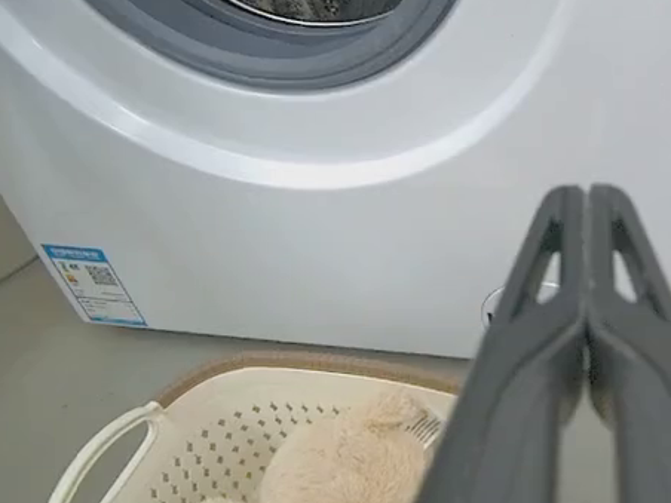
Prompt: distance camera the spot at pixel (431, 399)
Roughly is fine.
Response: ~22 in

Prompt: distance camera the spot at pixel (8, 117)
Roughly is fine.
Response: ~27 in

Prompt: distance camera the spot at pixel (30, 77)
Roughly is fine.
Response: ~26 in

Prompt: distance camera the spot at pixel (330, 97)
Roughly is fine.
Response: ~23 in

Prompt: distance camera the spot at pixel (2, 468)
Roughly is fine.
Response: ~32 in

